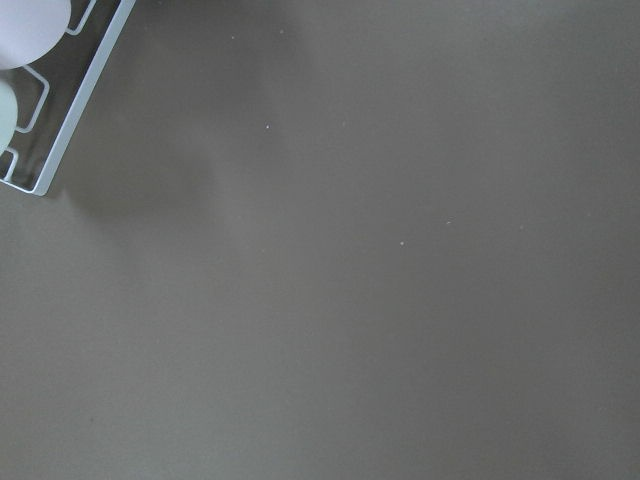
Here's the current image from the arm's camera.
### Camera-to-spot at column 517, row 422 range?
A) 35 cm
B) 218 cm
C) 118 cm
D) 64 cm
A

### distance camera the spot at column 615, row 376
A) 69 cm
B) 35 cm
B

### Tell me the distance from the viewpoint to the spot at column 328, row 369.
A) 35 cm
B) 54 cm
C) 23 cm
A

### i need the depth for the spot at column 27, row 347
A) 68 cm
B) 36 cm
B

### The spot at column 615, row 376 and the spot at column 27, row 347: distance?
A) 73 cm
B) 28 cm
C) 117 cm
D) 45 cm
D

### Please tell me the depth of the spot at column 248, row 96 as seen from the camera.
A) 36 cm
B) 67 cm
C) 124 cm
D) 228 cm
A

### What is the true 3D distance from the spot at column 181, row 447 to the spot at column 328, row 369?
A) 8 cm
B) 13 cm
B

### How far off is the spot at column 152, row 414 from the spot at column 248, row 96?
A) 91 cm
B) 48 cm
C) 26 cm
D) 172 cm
C

